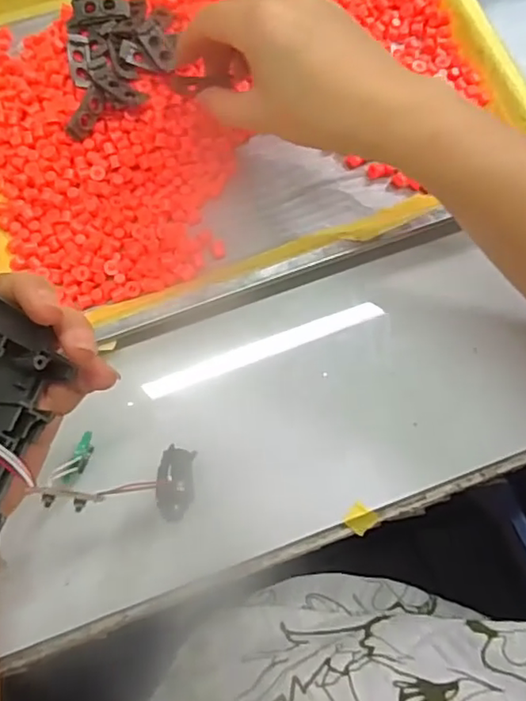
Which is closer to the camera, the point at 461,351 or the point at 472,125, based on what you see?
the point at 472,125

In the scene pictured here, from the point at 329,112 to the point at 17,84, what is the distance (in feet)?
0.69

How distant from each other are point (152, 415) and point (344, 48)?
21.4 centimetres

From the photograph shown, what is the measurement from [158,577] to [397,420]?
159mm

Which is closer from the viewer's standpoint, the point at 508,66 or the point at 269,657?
the point at 269,657

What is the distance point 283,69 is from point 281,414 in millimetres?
186

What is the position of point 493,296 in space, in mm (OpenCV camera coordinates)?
(131, -33, 346)

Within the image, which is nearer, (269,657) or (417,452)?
(269,657)

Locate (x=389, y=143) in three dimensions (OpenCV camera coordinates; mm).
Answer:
(57, -97, 268)

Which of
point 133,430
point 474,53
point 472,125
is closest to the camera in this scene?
point 472,125

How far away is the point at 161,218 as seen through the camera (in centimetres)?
34.0

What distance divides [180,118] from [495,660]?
317 millimetres

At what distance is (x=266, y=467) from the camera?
1.115 ft

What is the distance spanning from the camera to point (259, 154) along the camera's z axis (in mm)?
357

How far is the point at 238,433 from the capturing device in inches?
13.45

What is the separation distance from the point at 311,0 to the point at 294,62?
3.5cm

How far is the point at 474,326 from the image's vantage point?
0.35m

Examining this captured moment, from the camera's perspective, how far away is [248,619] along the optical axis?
12.86 inches

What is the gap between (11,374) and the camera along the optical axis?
0.741ft

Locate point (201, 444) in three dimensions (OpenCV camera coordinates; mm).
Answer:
(-36, 52, 338)

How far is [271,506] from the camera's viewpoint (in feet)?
1.10

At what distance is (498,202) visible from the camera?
0.27 meters

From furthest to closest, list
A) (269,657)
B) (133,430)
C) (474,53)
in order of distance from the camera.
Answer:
(474,53), (133,430), (269,657)
